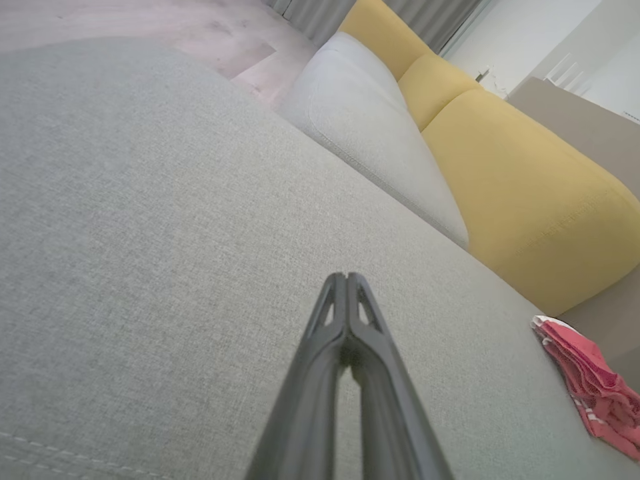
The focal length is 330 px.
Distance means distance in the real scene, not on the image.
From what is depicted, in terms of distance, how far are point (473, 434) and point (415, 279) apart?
0.165 metres

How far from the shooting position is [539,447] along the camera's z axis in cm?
31.9

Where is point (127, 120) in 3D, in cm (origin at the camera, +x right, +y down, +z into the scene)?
(-15.8, -9.9, 28.0)

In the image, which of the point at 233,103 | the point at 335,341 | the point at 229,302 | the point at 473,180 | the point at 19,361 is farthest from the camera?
the point at 473,180

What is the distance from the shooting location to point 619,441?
435 millimetres

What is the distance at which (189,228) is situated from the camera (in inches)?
9.40

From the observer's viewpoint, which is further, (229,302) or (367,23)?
(367,23)

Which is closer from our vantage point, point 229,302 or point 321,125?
point 229,302

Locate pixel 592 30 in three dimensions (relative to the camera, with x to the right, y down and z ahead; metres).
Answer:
(1.405, -1.092, 1.558)

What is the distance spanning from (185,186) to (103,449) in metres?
0.179

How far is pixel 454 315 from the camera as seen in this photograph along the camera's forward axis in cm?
37.3

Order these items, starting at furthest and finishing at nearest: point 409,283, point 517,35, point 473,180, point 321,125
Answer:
point 517,35
point 473,180
point 321,125
point 409,283

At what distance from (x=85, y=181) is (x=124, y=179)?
2.4 cm

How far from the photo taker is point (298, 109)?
2.480 feet

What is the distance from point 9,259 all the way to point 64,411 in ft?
0.268

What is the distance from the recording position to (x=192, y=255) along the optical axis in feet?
0.744

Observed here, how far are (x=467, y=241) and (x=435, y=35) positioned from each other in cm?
342.2

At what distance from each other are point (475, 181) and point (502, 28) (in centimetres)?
209.4

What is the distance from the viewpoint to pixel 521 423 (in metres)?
0.323

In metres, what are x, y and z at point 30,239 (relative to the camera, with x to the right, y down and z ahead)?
(-0.154, 0.000, 0.179)

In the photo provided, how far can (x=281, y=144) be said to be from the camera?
41.3 centimetres

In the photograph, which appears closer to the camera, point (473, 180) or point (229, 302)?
point (229, 302)

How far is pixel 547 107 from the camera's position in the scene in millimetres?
1468
